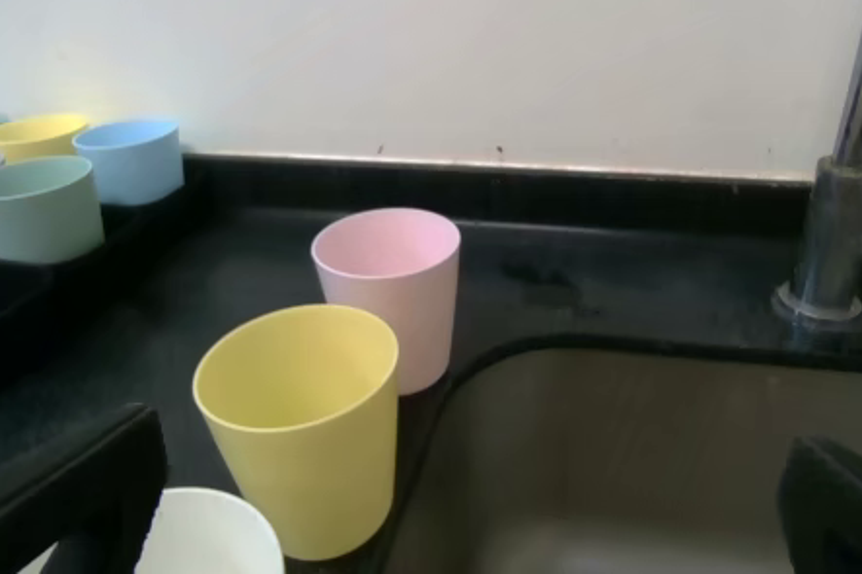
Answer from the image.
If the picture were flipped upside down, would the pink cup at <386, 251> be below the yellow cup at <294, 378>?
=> yes
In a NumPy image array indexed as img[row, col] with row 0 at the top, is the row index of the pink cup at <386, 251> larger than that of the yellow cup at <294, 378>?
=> no
